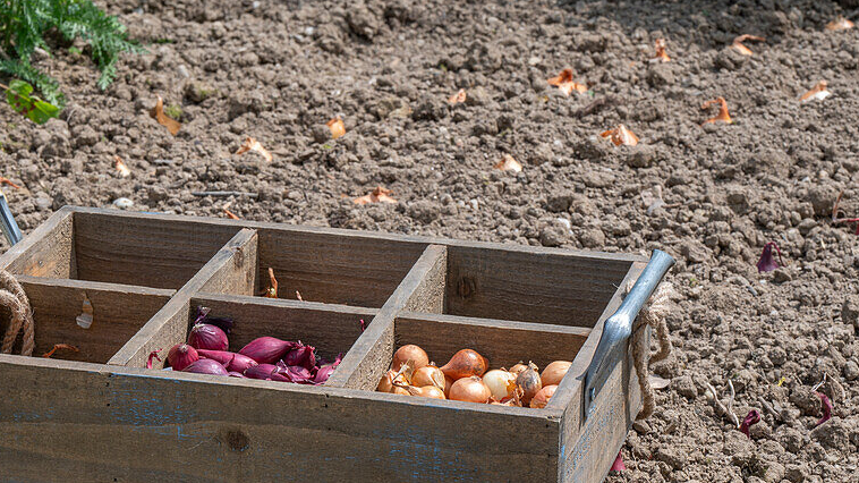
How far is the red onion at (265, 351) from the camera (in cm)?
369.5
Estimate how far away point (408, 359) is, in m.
3.66
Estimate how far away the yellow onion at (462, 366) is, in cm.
361.5
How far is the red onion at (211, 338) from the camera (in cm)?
372.3
